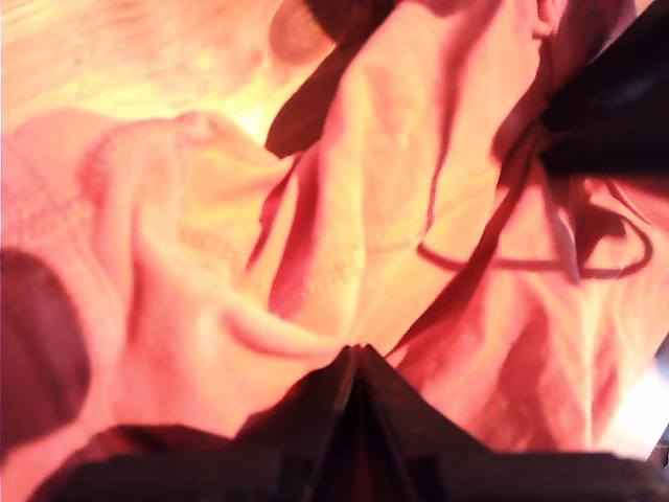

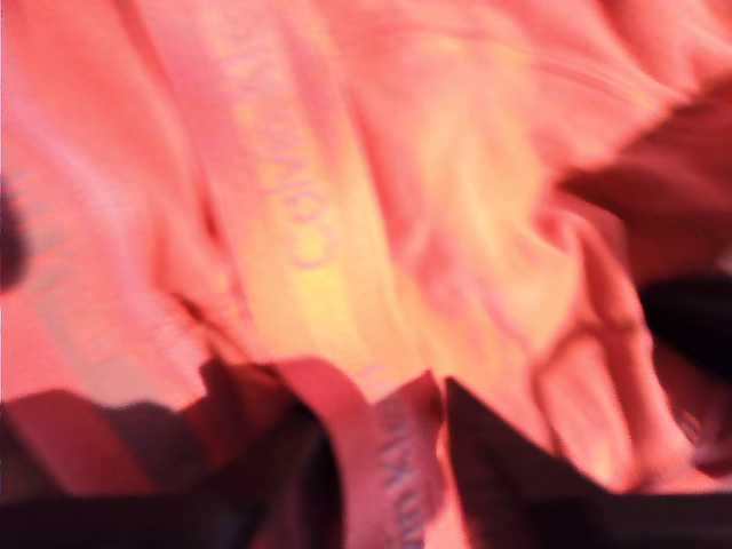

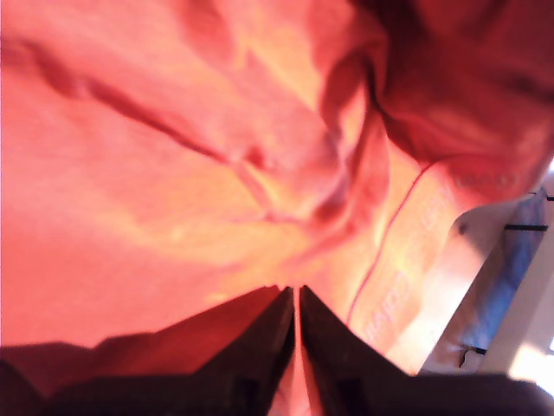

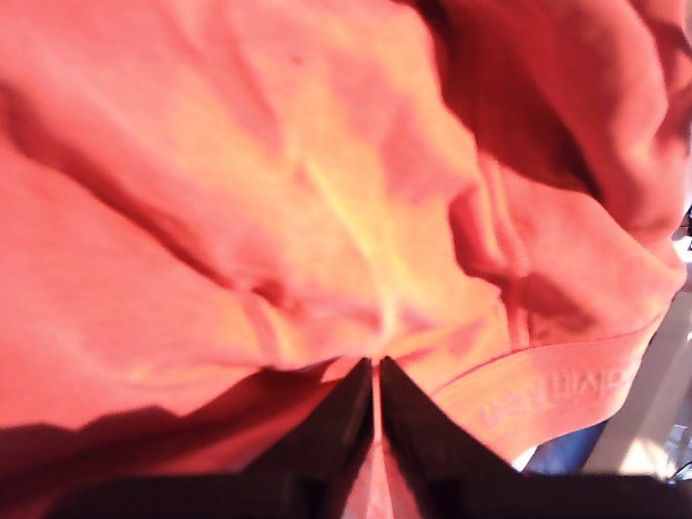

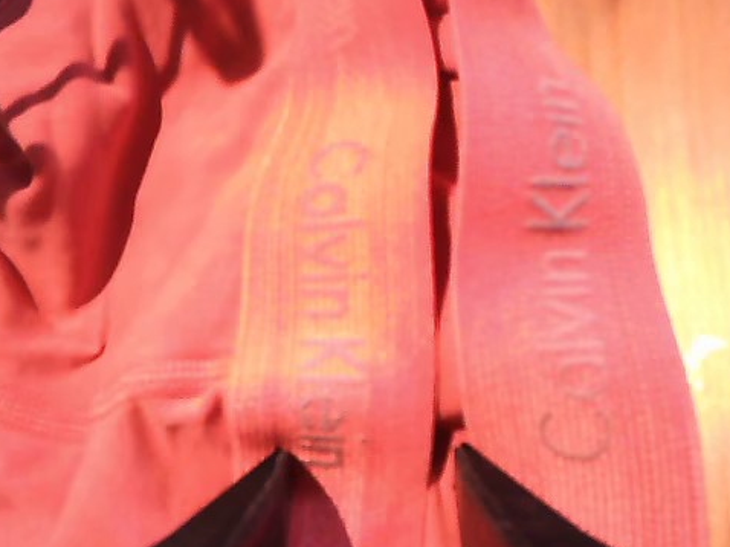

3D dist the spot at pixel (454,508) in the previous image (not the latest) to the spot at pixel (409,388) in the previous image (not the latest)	5.0 cm
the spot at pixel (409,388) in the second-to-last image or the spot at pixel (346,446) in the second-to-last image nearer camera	the spot at pixel (346,446) in the second-to-last image
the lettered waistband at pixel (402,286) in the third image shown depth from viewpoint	20.3 cm
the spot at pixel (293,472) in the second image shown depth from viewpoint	9.0 cm
